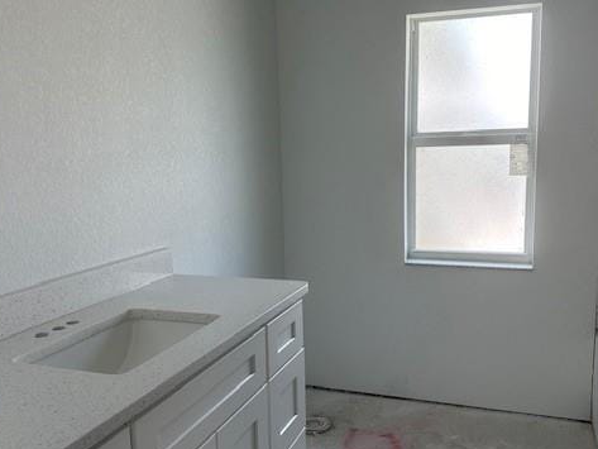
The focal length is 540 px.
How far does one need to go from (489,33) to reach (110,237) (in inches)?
81.6

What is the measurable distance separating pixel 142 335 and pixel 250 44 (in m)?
1.68

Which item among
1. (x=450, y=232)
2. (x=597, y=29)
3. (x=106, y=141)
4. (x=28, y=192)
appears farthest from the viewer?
(x=450, y=232)

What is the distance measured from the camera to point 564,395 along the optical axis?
8.89 ft

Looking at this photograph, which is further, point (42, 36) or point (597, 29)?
point (597, 29)

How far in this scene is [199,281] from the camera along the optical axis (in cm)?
201

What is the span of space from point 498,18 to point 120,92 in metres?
1.89

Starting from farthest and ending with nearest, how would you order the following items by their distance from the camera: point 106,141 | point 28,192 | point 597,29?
point 597,29, point 106,141, point 28,192

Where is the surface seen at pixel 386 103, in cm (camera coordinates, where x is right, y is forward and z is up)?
(46, 284, 64)

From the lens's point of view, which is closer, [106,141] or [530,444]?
[106,141]

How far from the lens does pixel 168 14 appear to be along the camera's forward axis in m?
2.12

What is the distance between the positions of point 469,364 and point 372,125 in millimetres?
1393

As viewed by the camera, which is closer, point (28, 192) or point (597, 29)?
point (28, 192)

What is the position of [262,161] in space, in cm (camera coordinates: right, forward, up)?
(-19, 288, 33)

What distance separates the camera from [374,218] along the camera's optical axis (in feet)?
9.65

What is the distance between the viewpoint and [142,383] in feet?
3.62

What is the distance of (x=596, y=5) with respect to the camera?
245 centimetres

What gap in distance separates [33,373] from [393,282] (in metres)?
2.08

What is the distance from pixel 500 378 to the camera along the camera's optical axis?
283 centimetres

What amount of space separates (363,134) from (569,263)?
48.8 inches

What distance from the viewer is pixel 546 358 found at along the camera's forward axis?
2722 millimetres

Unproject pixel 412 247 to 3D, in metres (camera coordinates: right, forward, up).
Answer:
(0.64, 2.99, -0.13)

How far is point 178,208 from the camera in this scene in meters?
2.20
